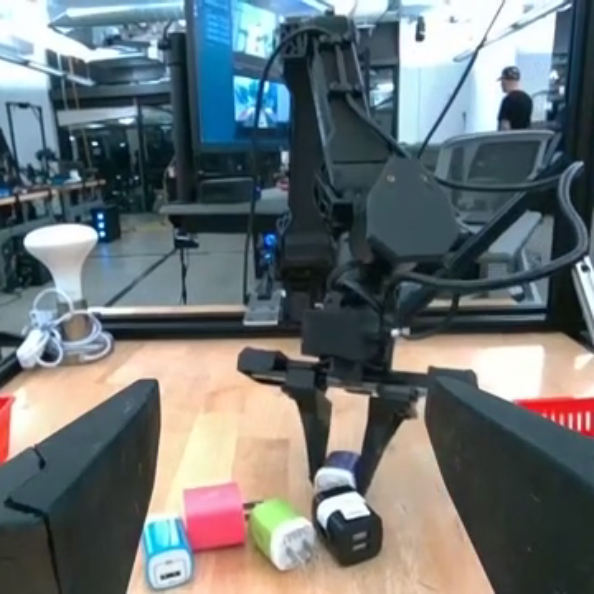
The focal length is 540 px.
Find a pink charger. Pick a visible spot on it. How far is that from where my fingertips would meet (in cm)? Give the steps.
Where the fingertips would meet: pixel (291, 396), depth ≈ 11.0 cm
Pink charger: pixel (213, 504), depth ≈ 36.8 cm
Ahead = object depth - fingertip depth = 36.8 - 11.0 = 25.8 cm
Right of the fingertips ≈ -3.0 cm
Down from the fingertips ≈ 12.0 cm
Distance = √(ahead² + right² + down²) = √(25.8² + (-3.0)² + 12.0²) = 28.6 cm
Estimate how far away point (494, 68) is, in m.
4.809
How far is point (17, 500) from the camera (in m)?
0.061
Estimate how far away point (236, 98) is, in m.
1.212
